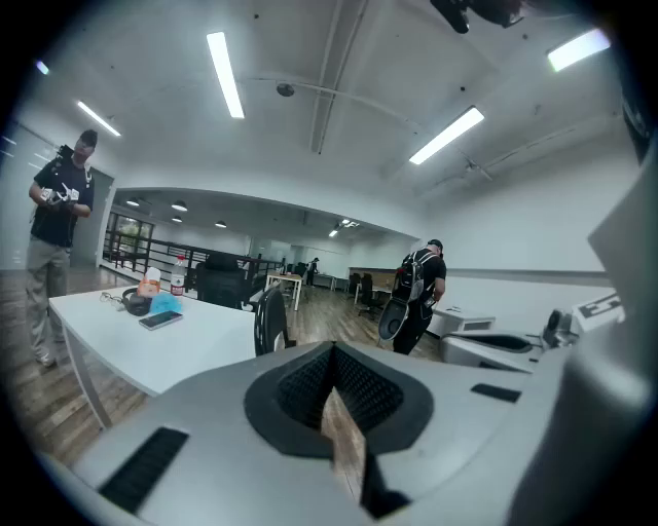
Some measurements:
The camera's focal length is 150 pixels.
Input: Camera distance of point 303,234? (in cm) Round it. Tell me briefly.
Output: The depth of point 303,234 is 553 cm.
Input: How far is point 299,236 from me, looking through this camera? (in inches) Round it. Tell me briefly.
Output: Seen from the camera, point 299,236 lies at a depth of 217 in.
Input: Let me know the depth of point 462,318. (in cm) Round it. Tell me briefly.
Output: The estimated depth of point 462,318 from the camera is 157 cm.
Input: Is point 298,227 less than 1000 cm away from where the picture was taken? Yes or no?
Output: yes
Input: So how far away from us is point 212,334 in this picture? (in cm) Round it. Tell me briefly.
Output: The estimated depth of point 212,334 from the camera is 46 cm.
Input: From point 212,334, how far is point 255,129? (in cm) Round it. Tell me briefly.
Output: In the real scene, point 212,334 and point 255,129 are separated by 371 cm, point to point.
